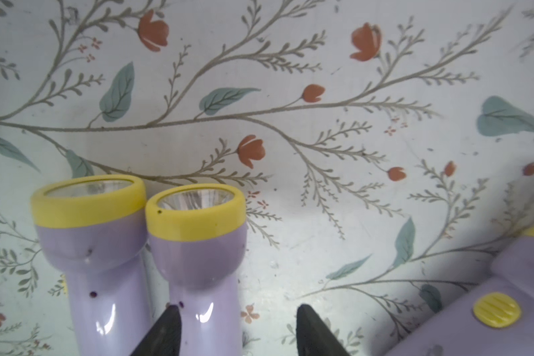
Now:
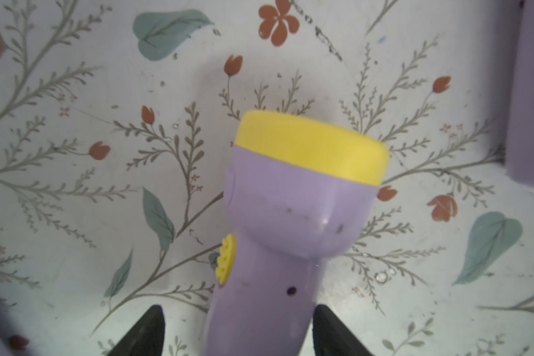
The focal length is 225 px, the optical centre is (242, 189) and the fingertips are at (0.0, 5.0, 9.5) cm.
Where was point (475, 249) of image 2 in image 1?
out of view
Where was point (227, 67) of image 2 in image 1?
[526, 168]
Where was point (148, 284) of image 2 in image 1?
[366, 283]
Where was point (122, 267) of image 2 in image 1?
[354, 263]
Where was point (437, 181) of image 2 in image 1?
out of view
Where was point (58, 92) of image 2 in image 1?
[396, 114]
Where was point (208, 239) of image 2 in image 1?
[431, 273]
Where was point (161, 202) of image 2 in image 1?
[416, 233]
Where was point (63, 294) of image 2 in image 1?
[293, 261]
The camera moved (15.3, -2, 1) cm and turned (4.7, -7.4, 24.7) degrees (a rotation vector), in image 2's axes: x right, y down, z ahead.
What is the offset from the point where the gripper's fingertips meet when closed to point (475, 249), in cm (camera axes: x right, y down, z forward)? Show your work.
Same point in image 1: out of view, so can't triangulate
Estimated depth ~ 9.3 cm
Right of the camera ~ 9.8 cm
Down from the camera ~ 2.3 cm
Offset = (right, down, depth) - fingertips = (9.8, 2.3, 9.3) - (0.0, 5.0, 9.5) = (9.8, -2.7, -0.2) cm
Is that point where the fingertips would close? no
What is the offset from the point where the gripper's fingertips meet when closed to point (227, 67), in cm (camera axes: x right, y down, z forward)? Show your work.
Same point in image 1: (526, 168)
Lens distortion: small
With the camera's turn undone = (526, 168) rotated by (-4.7, 7.4, -24.7) degrees = (565, 42)
Disparity in x = 565 - 227 = 338 px
Pixels from centre = 565 - 242 = 323 px
Depth = (focal length * move right - pixels from centre * move ahead) / disparity = (225 * 15.3 - 323 * 1) / 338 = (3442.5 - 323) / 338 = 3119.5 / 338 = 9.2 cm
Right of the camera ~ -0.6 cm
Down from the camera ~ -4.7 cm
Offset = (right, down, depth) - fingertips = (-0.6, -4.7, 9.2) - (0.0, 5.0, 9.5) = (-0.6, -9.7, -0.3) cm
Is that point where the fingertips would close? no
